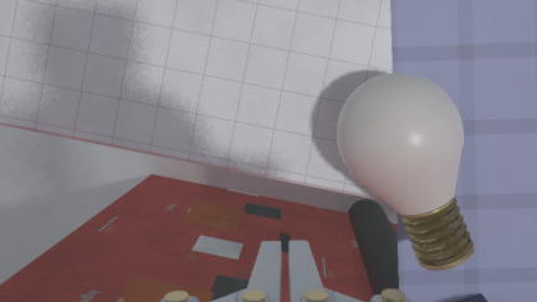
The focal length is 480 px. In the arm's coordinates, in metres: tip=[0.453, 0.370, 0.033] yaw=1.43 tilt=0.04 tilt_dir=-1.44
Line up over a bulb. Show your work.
Bulb: pixel (409, 160)
Where the gripper would land: (292, 174)
Error right in the image ≈ 0.046 m
Error up in the image ≈ 0.018 m
Image right, in the arm's axes = (cos(yaw), sin(yaw)) = (cos(1.43), sin(1.43)) = (0.140, 0.990)
Image up, in the arm's axes = (-sin(yaw), cos(yaw)) = (-0.990, 0.140)
Move = error right × image right + error up × image up = 0.046 × (0.140, 0.990) + 0.018 × (-0.990, 0.140) = (-0.011, 0.048) m
New position = tip + move = (0.453, 0.370) + (-0.011, 0.048) = (0.442, 0.418) m
Distance to move = √((-0.011)² + 0.048²) = 0.049 m
Lined up to begin with (within 0.02 m)? 0.049 ≥ 0.02, so no
